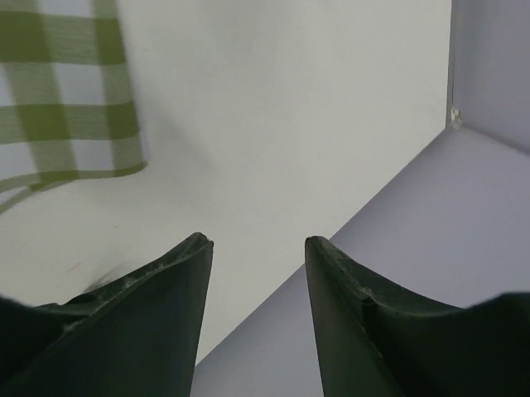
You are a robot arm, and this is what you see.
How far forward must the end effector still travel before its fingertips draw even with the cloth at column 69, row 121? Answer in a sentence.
The cloth at column 69, row 121 lies ahead of the gripper tips, along the gripper axis, by 9.2cm.
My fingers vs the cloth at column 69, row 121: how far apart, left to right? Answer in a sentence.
To be in line with the cloth at column 69, row 121, the fingertips should slide 12.6cm left.
